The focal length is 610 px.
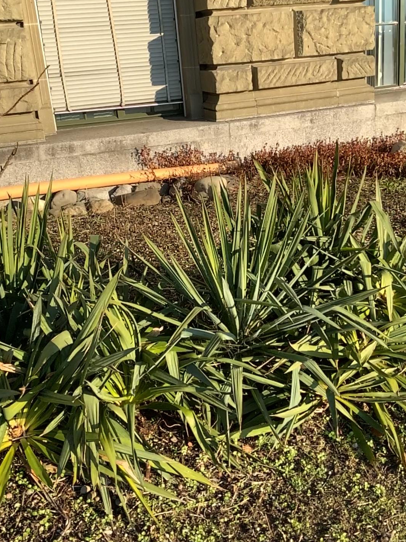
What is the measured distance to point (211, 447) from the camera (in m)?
2.21

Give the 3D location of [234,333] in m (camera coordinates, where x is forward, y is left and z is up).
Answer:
(2.42, -0.13, -0.25)

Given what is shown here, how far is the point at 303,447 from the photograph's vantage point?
2.19 meters

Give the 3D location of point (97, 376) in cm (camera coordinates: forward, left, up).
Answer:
(218, 37, -37)

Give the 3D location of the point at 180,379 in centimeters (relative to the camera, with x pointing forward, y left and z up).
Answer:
(224, 8, -39)

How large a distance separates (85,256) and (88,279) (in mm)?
83

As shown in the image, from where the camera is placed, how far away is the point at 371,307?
2443 millimetres

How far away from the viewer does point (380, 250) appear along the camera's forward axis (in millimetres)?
2577

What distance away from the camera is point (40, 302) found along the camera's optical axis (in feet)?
7.48

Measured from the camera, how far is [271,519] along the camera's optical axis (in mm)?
1917

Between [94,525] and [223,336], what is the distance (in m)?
0.76

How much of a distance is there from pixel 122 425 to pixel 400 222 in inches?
108

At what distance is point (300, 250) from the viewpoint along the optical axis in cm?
257

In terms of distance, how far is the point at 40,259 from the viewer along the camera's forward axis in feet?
7.63

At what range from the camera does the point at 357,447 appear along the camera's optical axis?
2189 millimetres

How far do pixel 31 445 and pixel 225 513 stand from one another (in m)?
0.67

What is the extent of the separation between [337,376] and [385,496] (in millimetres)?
502
